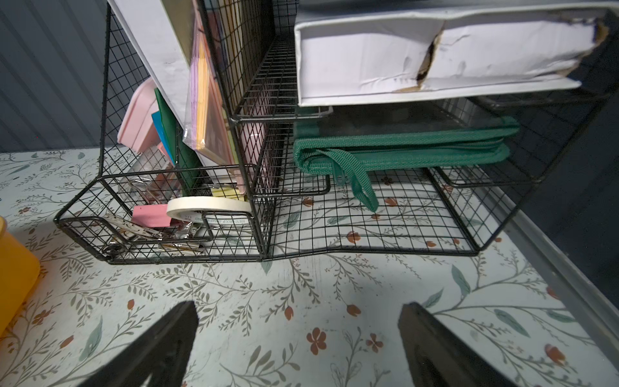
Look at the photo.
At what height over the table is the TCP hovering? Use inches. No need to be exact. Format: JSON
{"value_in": 4}
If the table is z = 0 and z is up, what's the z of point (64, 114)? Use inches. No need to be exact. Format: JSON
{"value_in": 2}
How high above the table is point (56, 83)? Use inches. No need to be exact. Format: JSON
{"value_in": 4}
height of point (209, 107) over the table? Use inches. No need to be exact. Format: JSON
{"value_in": 5}
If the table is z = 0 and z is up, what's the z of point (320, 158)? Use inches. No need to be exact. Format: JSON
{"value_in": 4}
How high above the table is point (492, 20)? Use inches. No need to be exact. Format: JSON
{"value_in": 7}
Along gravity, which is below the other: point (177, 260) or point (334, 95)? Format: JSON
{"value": "point (177, 260)"}
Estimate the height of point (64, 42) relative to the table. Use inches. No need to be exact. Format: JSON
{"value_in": 7}
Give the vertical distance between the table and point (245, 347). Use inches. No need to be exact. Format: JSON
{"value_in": 0}
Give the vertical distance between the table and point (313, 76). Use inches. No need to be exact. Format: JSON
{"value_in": 7}
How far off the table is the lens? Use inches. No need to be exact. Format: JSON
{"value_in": 8}
